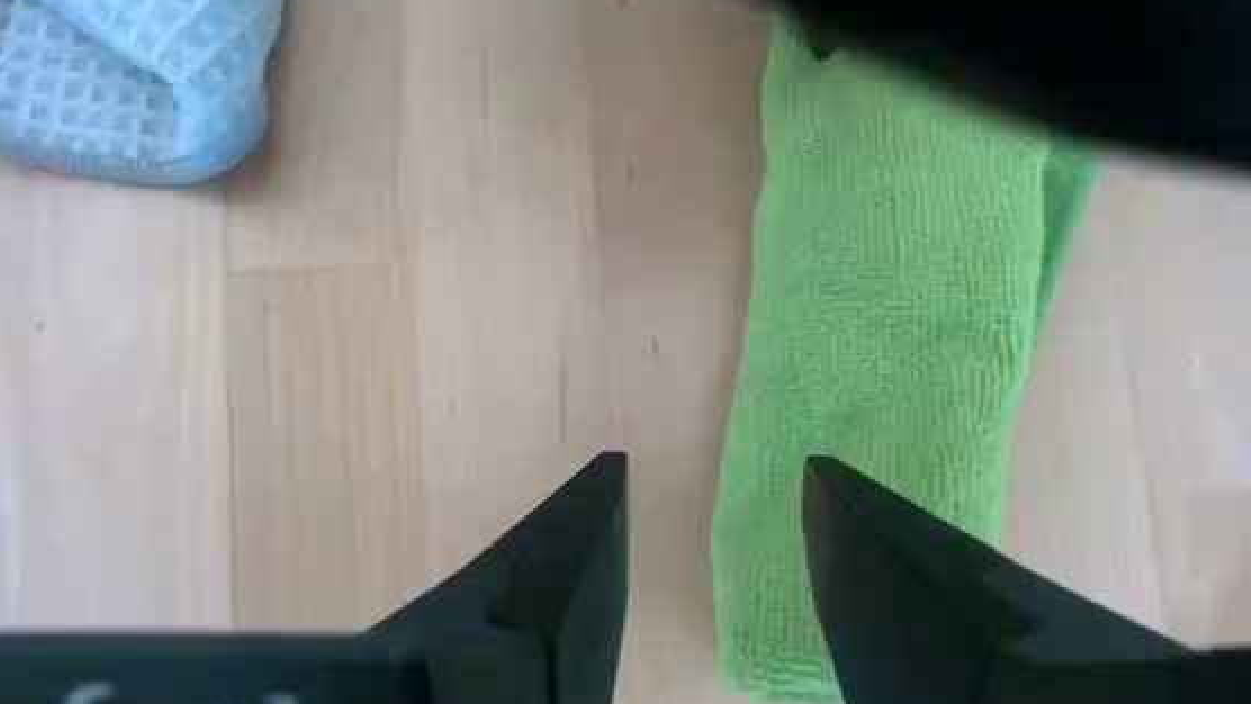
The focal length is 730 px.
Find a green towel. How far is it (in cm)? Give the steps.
Position in the image: (923, 199)
Opposite edges: (745, 356), (1013, 416)
Apparent size = sqrt((1013 - 745)^2 + (416 - 356)^2) = 275 px
True size: about 6.5 cm
Distance from the camera = focal length * true size / apparent size = 730 * 6.5 / 275 = 17.3 cm
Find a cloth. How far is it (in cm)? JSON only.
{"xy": [109, 91], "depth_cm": 17.2}
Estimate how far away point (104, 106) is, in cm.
17.2
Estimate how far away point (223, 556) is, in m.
0.171
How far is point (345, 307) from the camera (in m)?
0.180
